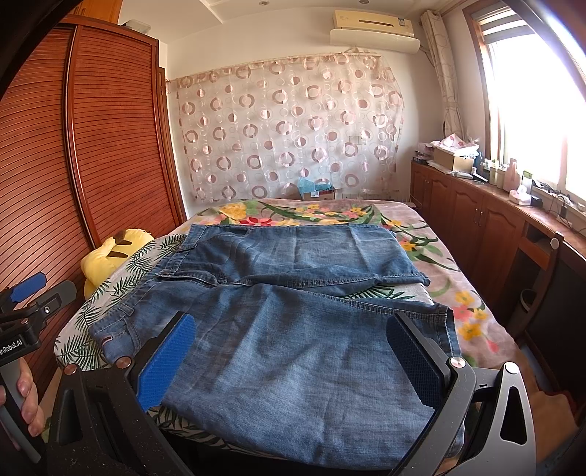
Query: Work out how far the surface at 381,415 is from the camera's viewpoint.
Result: The depth is 5.1 inches.
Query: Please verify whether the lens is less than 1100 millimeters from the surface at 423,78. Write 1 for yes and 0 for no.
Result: 0
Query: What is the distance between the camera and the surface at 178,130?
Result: About 73.1 inches from the camera.
